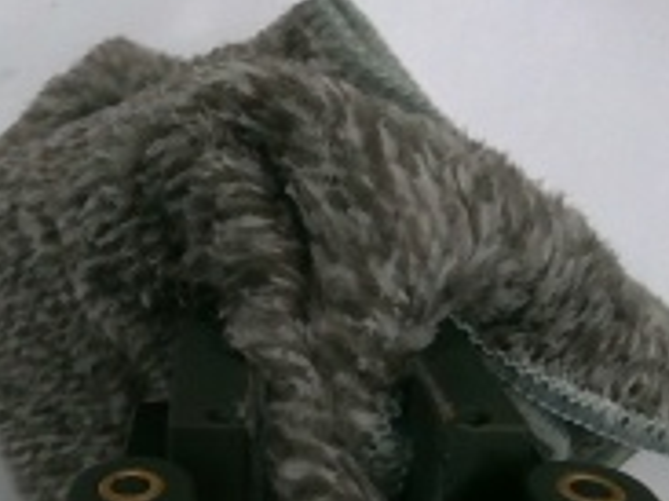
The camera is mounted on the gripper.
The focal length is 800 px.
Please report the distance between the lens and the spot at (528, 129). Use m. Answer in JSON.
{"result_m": 0.206}
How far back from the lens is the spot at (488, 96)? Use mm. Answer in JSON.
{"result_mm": 207}
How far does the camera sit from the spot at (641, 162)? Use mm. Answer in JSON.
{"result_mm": 209}
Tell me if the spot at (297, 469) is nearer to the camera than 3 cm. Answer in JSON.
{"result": false}
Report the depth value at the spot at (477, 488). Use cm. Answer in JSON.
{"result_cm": 7.6}
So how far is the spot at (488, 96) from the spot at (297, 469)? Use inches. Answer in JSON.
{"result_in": 5.8}
